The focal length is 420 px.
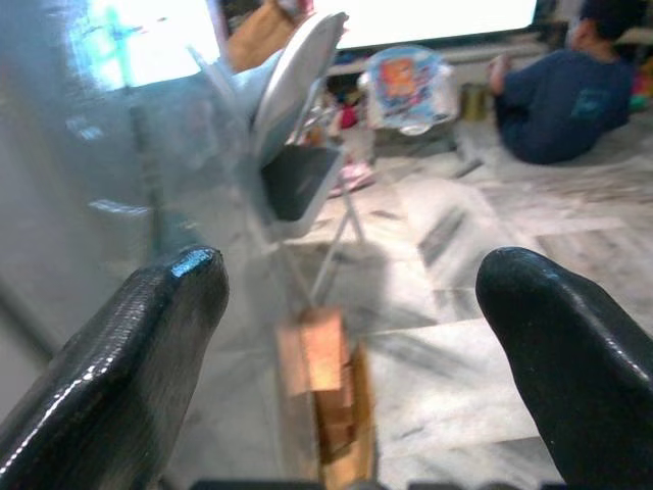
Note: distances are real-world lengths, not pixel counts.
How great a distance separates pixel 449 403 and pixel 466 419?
46 millimetres

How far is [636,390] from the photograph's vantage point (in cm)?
6.0

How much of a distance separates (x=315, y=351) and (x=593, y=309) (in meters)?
0.780

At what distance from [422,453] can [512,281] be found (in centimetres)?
85.9

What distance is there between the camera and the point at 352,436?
0.841 metres

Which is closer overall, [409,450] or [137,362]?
[137,362]

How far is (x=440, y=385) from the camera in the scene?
0.940 meters

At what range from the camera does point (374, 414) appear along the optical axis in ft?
2.953

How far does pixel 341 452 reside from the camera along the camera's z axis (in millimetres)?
829

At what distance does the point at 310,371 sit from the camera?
0.784 meters

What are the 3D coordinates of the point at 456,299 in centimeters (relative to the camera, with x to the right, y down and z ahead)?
(34.8, 15.2, 114.1)

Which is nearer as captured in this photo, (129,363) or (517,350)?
(129,363)

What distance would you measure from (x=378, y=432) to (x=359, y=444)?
0.234 feet

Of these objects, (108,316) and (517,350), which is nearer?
(108,316)

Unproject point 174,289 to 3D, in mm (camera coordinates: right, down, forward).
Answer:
(-27, 8, 73)

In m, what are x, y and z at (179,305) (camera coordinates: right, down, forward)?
(-0.027, 0.011, 0.073)

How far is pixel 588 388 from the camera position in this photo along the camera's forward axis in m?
0.067

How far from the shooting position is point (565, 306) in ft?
0.237

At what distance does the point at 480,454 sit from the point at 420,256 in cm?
61.1

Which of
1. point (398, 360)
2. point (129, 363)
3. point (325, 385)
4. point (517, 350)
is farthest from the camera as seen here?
point (398, 360)

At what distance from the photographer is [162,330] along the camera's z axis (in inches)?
2.61

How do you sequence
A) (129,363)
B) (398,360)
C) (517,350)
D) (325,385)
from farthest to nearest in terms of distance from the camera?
(398,360), (325,385), (517,350), (129,363)

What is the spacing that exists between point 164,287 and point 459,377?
98.5cm
